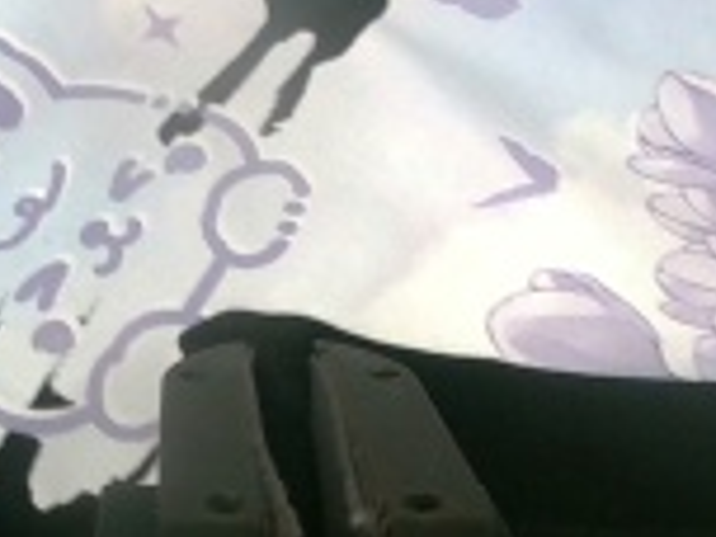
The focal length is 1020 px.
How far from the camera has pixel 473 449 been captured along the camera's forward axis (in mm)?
119

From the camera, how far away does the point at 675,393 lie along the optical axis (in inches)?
5.11

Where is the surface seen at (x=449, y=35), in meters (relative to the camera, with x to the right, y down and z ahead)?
(0.014, -0.038, 0.177)

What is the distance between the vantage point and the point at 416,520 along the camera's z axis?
0.259 feet

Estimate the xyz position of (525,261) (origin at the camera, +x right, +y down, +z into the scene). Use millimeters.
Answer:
(23, -1, 154)

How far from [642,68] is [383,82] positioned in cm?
4.2

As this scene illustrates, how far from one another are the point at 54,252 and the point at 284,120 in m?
0.042

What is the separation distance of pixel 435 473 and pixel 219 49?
0.338ft

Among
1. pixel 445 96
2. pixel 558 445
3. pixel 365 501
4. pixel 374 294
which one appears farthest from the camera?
pixel 445 96

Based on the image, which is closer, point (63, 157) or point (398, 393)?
point (398, 393)

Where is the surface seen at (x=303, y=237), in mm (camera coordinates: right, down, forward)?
(-8, -4, 152)

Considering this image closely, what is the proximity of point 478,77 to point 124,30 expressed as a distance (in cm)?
5.8

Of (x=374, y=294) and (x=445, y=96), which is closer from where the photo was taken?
(x=374, y=294)

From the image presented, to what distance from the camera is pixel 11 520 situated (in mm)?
122

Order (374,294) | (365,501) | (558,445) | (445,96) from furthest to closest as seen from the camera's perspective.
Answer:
(445,96)
(374,294)
(558,445)
(365,501)

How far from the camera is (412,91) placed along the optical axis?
169mm

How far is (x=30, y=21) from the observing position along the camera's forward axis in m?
0.167

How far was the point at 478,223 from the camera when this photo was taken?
15.7 centimetres

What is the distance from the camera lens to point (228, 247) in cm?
14.9

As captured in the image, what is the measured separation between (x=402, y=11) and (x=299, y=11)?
1.7cm

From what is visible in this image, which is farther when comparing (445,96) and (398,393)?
(445,96)

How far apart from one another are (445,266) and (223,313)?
0.033 metres

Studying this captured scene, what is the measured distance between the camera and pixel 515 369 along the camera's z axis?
0.434 ft
